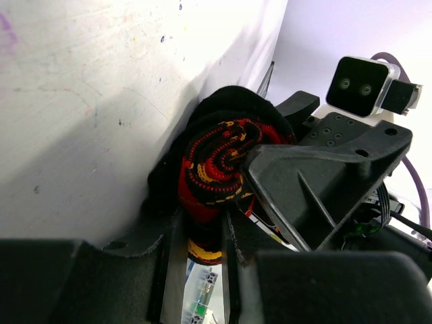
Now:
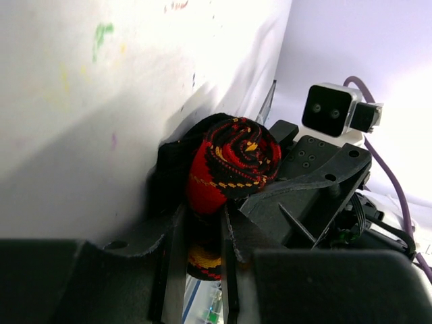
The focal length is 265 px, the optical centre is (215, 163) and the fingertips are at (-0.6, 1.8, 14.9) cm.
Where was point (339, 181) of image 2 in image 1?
[371, 159]
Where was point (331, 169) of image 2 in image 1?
[362, 145]
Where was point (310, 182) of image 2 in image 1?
[338, 153]
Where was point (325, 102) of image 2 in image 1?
[356, 76]
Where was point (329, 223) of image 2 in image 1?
[353, 206]
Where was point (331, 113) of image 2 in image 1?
[361, 89]
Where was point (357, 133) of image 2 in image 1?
[389, 115]
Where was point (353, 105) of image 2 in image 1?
[388, 81]
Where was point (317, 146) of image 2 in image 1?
[345, 124]
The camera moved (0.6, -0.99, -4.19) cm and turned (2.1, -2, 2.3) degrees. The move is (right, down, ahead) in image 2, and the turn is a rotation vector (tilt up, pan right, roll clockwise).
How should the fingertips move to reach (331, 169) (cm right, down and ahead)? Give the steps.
Same point in image 1: (362, 145)
Lens distortion: small
Corrected for the turn = (362, 145) rotated by (-2.1, 2, -2.3) degrees = (373, 148)
Disparity in x = 373 - 331 = 42 px
Pixels from centre = 373 - 215 = 158 px
Depth = (focal length × move right - pixels from centre × move ahead) / disparity = (265 × 0.6 - 158 × (-4.19)) / 42 = (159 - (-662.02)) / 42 = 821.02 / 42 = 19.5 cm
Right of the camera = (x - centre x) × depth / focal length = (331 - 215) × 19.5 / 265 = 8.5 cm
Down from the camera = (y - centre y) × depth / focal length = (169 - 163) × 19.5 / 265 = 0.4 cm
From the fingertips = (right, down, depth) - fingertips = (8.5, 0.4, 19.5) - (-0.6, 1.8, 14.9) = (9.1, -1.4, 4.6) cm
Between the fingers? no
